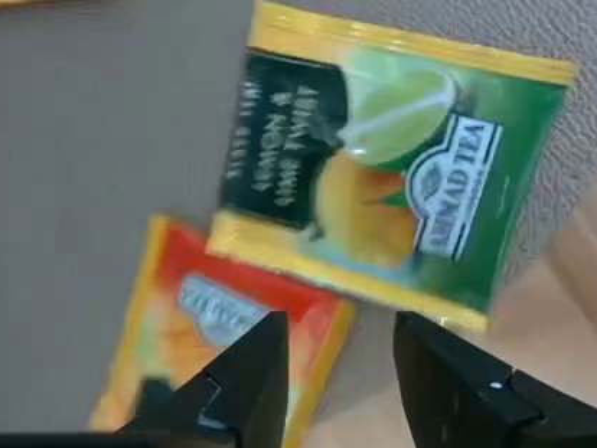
The distance from the camera to the yellow-green tea sachet near (392, 120) is 11.5 cm.
The breadth of the yellow-green tea sachet near (392, 120) is about 7.7 cm.
